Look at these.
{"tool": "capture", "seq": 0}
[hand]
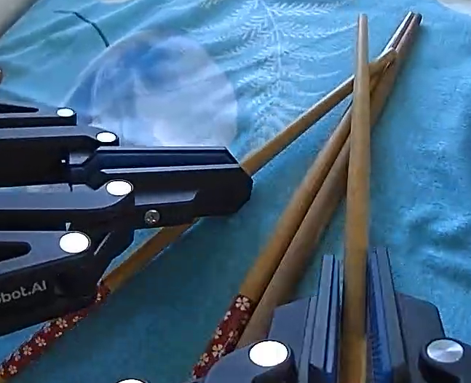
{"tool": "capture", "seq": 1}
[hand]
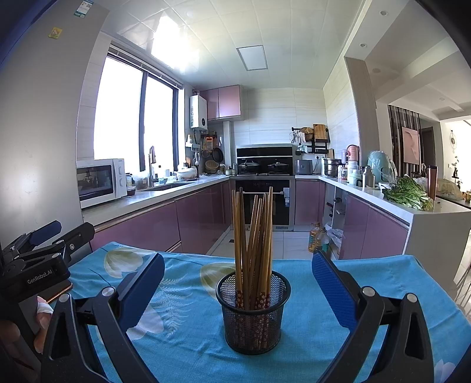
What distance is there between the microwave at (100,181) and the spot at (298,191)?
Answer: Approx. 2.163 m
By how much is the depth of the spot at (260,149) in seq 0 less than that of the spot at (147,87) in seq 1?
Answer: 1.429 m
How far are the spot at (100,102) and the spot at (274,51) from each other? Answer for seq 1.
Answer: Approx. 1.841 m
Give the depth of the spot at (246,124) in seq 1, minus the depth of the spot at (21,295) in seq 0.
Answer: 2.682 m
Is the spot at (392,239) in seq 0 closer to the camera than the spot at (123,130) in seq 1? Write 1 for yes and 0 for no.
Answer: 1
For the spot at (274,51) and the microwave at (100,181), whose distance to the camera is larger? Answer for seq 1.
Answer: The spot at (274,51)
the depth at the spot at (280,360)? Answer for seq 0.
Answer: Approx. 0.079 m
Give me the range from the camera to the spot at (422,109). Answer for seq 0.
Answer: Approx. 0.149 m
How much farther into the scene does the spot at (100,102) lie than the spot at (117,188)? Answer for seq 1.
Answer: Approx. 0.157 m
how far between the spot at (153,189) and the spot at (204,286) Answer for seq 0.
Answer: Approx. 0.036 m
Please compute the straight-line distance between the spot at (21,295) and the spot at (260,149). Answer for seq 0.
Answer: Approx. 0.100 m
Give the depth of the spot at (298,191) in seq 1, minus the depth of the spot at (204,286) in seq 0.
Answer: 2.134 m
